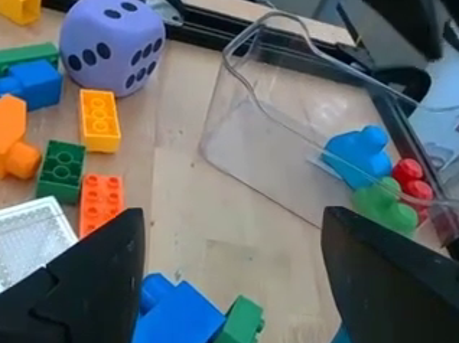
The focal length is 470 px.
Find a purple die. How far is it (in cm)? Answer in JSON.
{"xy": [113, 33], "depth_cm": 43.3}
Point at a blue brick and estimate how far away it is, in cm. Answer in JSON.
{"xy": [32, 82], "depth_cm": 41.6}
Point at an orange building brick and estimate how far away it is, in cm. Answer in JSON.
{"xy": [100, 123], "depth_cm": 41.8}
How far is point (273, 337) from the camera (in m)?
0.334
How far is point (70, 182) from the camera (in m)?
0.362
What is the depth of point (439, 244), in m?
0.388
